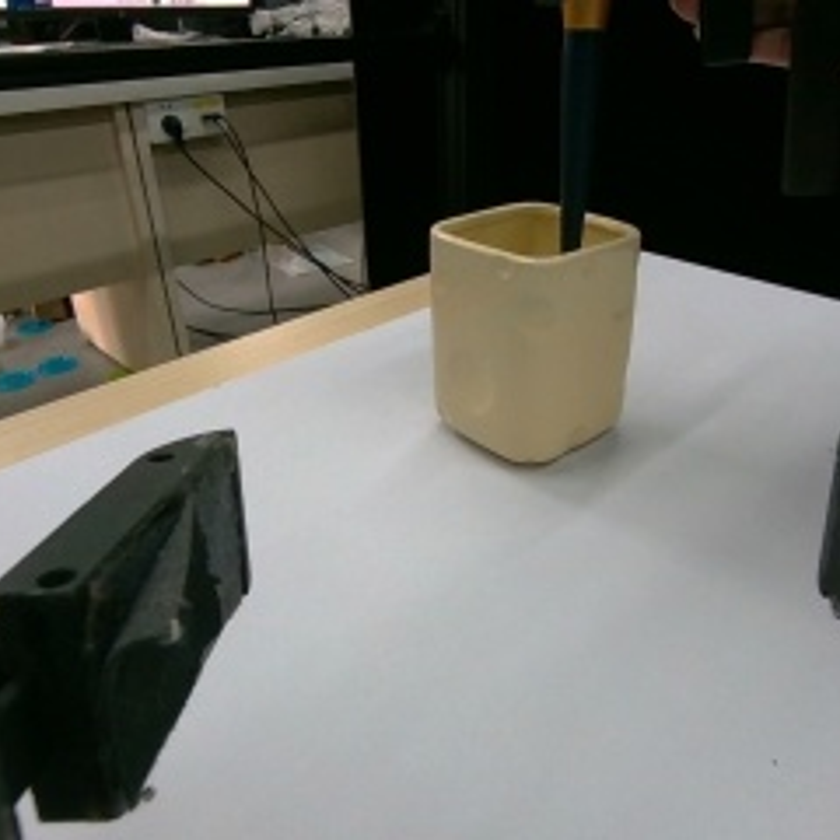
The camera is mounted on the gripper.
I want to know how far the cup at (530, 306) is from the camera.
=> about 0.337 metres
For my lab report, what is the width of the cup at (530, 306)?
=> about 0.098 metres
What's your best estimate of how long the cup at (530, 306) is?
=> about 0.138 metres
